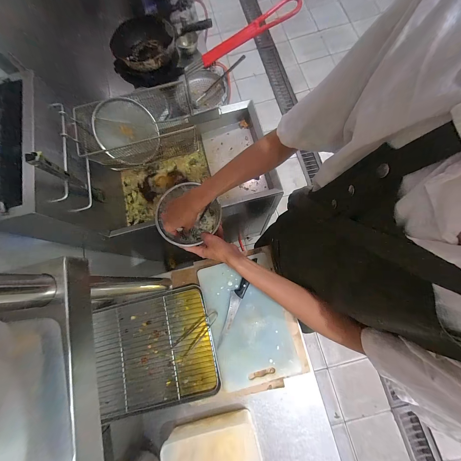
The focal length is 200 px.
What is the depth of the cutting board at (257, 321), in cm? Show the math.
Edges: (224, 264), (252, 386)
Real span ≈ 37.7 cm
Span in the image = √((252 - 224)² + (386 - 264)²) = 125 px
Depth = focal length · real span / span in the image = 200 · 37.7 / 125 = 60.3 cm
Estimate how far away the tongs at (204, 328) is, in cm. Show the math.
Edges: (173, 350), (212, 311)
Real span ≈ 16.4 cm
Span in the image = √((212 - 173)² + (350 - 311)²) = 55 px
Depth = focal length · real span / span in the image = 200 · 16.4 / 55 = 59.6 cm
